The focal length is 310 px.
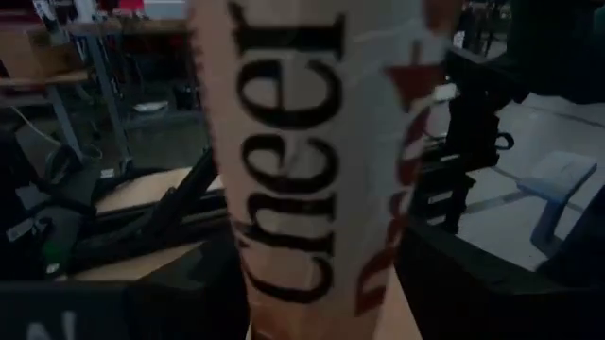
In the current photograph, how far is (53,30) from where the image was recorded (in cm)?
170.8

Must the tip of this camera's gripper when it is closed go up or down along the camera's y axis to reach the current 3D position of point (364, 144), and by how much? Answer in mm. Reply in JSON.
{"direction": "up", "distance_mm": 23}

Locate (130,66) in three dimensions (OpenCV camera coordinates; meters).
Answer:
(-1.260, -0.770, 2.198)

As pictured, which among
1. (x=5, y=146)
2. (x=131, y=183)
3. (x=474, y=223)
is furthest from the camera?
(x=474, y=223)

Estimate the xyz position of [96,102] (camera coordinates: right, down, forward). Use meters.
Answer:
(-1.731, -0.586, 2.525)

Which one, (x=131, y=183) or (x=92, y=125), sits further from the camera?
(x=92, y=125)

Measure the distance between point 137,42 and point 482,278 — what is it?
258.9 centimetres

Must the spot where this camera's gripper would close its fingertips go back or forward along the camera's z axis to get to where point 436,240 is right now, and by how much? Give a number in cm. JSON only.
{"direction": "back", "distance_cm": 3.1}

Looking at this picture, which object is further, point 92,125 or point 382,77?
point 92,125

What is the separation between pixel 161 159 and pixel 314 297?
7.235 ft

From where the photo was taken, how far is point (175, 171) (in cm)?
45.5

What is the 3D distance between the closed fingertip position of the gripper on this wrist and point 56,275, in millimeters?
295

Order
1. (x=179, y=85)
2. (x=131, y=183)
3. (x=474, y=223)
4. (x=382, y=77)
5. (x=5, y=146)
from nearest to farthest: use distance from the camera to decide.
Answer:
1. (x=382, y=77)
2. (x=5, y=146)
3. (x=131, y=183)
4. (x=474, y=223)
5. (x=179, y=85)

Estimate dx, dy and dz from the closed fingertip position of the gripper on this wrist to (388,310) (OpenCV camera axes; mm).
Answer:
(60, 95, 143)

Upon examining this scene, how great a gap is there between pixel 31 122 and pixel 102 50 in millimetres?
1349

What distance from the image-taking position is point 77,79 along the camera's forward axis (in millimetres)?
1820

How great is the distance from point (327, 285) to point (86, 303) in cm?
4.1

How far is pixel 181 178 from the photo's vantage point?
17.01 inches

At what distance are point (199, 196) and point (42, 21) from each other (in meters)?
2.062

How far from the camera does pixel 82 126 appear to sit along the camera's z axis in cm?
237.5

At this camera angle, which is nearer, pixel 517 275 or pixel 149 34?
pixel 517 275

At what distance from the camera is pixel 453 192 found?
444 mm

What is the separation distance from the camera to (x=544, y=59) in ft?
1.251

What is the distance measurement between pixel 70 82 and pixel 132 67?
0.491 metres

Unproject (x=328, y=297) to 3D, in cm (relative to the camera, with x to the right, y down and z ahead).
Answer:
(0.5, 2.6, 6.4)

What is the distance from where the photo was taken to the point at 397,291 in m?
0.269

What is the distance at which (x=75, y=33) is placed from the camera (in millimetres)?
1733
